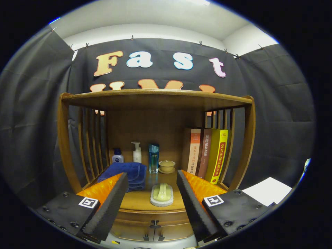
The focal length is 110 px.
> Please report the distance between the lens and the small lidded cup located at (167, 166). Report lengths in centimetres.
~52.0cm
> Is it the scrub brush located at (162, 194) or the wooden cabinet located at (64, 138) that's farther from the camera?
The scrub brush
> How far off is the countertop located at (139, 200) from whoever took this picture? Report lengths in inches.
~11.9in
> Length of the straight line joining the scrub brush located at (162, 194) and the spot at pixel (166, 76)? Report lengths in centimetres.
~89.6cm
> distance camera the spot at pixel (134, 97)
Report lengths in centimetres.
~27.6cm
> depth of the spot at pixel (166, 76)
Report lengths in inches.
~33.3in
